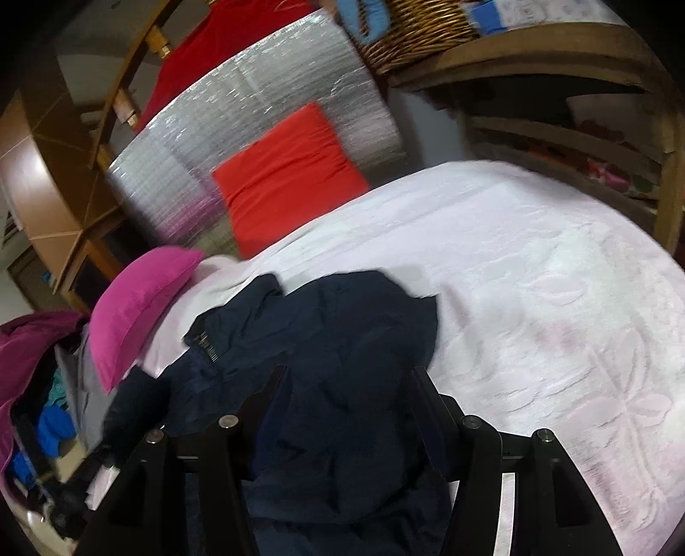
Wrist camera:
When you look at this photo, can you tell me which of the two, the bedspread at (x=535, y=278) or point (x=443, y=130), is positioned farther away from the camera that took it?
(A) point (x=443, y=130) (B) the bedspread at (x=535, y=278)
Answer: (A)
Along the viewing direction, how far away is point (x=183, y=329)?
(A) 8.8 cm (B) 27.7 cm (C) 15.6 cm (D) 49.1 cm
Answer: (D)
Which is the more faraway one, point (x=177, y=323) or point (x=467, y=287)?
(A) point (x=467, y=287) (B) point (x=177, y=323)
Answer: (B)
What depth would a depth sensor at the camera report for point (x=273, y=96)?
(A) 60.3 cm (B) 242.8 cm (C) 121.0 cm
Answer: (A)
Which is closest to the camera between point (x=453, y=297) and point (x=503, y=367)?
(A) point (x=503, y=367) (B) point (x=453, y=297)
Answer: (A)
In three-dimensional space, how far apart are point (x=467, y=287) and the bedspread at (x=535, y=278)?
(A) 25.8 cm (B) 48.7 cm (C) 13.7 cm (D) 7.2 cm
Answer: (D)
